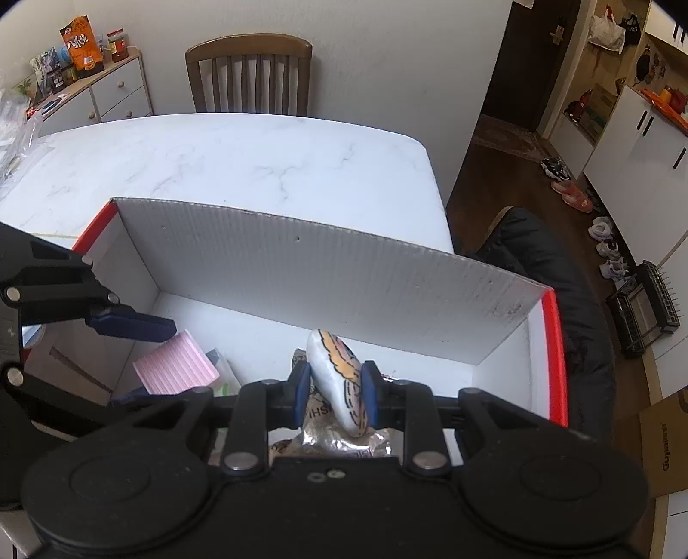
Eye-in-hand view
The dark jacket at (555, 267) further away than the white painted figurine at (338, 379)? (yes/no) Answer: yes
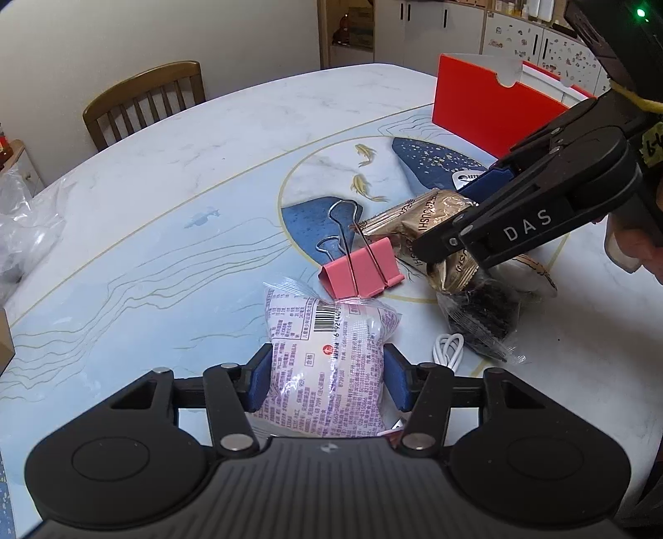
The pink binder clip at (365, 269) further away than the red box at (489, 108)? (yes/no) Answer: no
